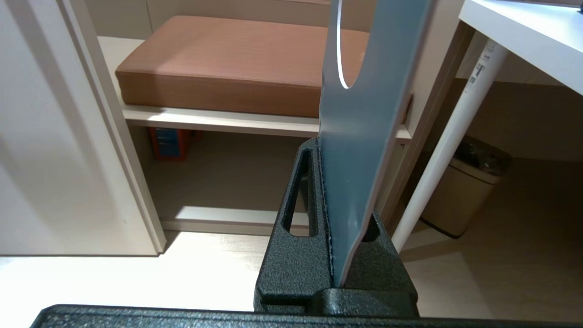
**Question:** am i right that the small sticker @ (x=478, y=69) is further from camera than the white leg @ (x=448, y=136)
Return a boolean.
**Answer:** False

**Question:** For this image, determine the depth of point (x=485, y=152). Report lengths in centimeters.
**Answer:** 87.1 centimeters.

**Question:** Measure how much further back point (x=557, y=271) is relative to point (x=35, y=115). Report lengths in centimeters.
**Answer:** 41.7 centimeters.

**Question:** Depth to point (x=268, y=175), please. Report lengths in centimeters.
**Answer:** 110.2 centimeters.

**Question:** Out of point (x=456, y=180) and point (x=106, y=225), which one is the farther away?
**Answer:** Point (x=456, y=180).

